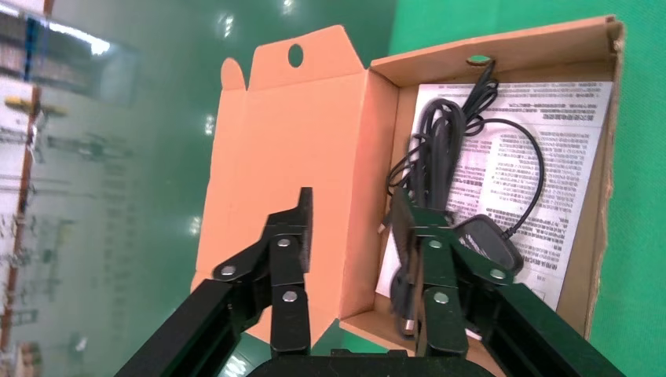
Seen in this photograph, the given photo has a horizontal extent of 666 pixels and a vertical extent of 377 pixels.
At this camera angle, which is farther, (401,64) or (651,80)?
(401,64)

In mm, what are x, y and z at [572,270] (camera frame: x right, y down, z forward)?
(160, 52, 227)

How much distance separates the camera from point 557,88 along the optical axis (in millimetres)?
237

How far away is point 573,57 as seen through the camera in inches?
8.84

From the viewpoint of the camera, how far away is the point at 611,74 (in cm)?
21.8

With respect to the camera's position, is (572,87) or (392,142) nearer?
(572,87)

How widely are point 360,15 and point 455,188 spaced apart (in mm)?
208

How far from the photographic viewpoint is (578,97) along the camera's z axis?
229mm

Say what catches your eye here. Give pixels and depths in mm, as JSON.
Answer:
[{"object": "box", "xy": [597, 196], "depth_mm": 221}]

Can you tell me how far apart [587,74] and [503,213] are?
108mm

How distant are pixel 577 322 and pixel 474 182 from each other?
0.12 metres

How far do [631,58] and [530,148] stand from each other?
0.252 ft

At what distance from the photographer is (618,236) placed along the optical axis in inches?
8.48

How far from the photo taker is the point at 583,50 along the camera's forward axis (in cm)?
21.4

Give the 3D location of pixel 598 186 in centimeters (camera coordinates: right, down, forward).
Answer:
(17.3, -0.4, 22.1)

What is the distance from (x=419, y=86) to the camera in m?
0.31

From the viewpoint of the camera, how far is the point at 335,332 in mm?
357
